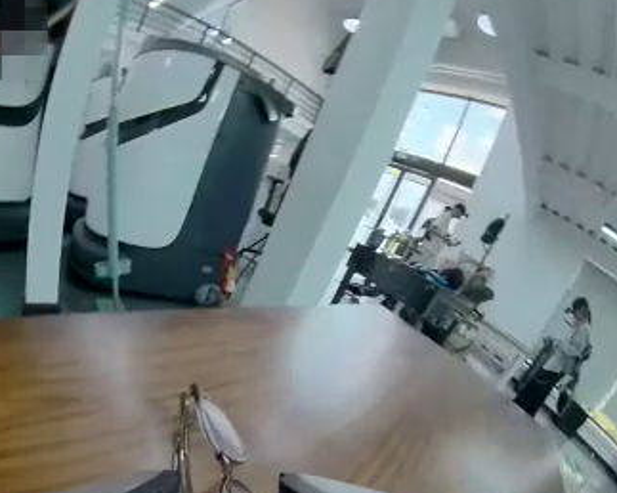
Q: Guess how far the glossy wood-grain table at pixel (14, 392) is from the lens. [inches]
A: 4.4 inches
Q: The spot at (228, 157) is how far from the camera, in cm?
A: 118.4 centimeters
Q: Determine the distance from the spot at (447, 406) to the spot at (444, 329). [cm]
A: 203.9 centimeters
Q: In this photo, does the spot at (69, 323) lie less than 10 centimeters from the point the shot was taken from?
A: No
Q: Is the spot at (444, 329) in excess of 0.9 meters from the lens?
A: Yes
